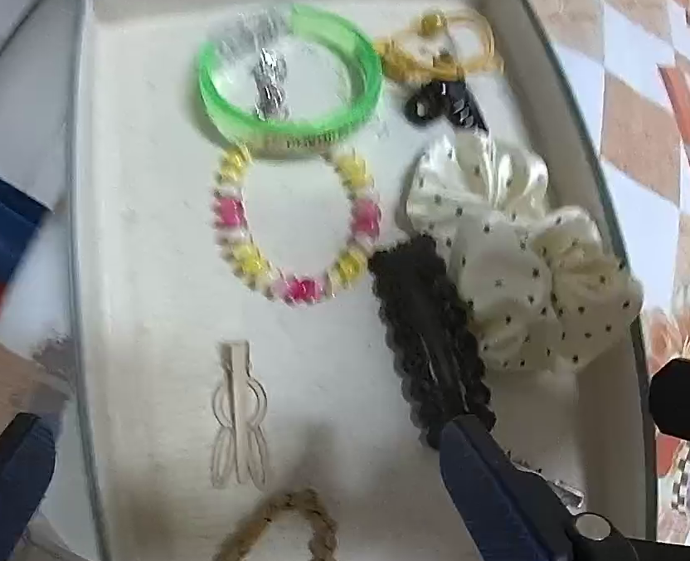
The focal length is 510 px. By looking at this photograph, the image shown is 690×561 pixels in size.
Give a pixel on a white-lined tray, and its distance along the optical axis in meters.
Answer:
[148,306], 0.183 meters

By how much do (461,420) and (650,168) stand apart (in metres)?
0.223

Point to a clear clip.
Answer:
(240, 417)

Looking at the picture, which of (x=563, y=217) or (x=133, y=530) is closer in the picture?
(x=133, y=530)

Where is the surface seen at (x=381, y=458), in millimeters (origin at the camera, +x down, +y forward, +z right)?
(67, 186, 15)

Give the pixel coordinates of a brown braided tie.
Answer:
(322, 548)

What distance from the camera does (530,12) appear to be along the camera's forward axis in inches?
8.39

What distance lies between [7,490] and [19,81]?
975 mm

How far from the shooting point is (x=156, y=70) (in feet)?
0.674

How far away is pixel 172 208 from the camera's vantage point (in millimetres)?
193

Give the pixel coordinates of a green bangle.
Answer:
(361, 60)

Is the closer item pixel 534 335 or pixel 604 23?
pixel 534 335

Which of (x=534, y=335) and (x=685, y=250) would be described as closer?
(x=534, y=335)

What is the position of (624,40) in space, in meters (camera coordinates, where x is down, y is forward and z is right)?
(-0.151, 0.273, 0.191)

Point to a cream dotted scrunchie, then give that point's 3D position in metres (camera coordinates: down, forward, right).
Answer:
(514, 249), at (-0.011, 0.182, 0.063)

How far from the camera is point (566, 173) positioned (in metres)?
0.215

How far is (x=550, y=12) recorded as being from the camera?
26.3 centimetres

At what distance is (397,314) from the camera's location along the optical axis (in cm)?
19.1

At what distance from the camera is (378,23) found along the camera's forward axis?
0.230 meters

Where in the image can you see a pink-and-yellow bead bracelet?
(361, 217)

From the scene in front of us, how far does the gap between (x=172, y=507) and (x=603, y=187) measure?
0.214 m

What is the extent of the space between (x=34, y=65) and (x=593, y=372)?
1009 millimetres

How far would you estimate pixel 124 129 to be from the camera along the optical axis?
197 millimetres
